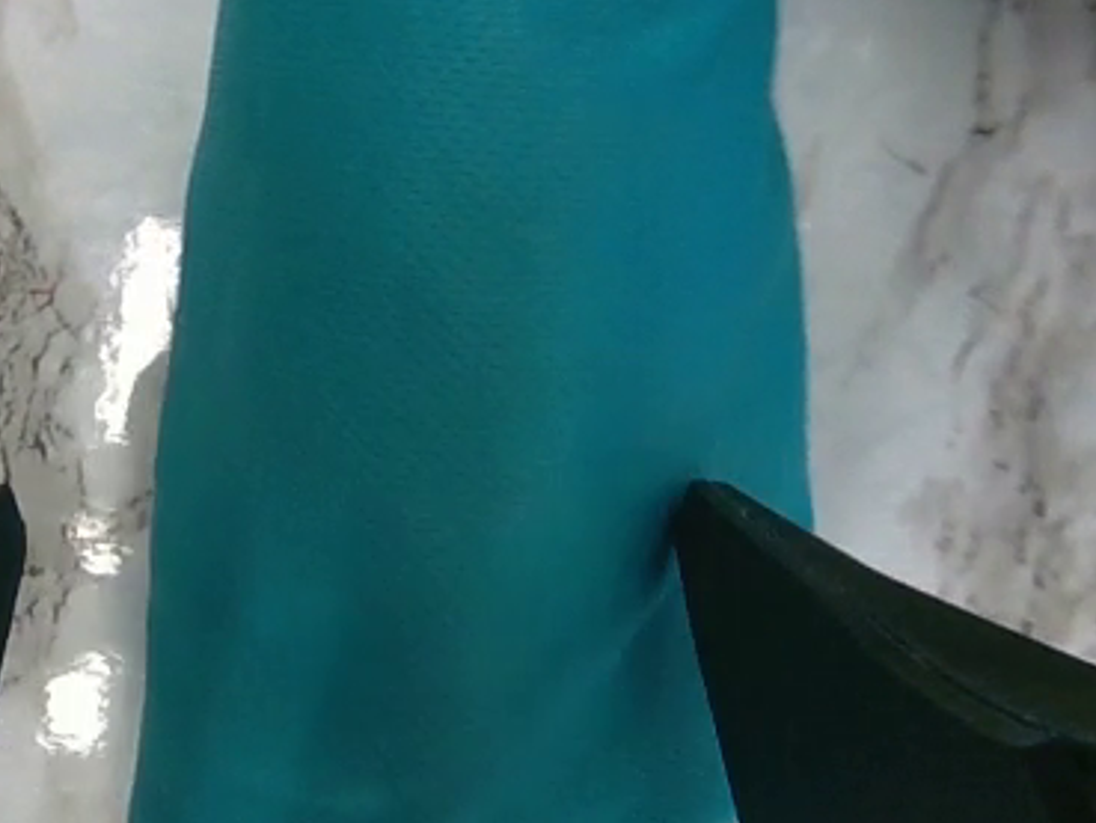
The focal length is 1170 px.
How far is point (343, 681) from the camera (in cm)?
14.1
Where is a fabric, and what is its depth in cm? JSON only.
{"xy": [491, 286], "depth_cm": 12.6}
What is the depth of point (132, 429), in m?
0.181
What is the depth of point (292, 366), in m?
0.134
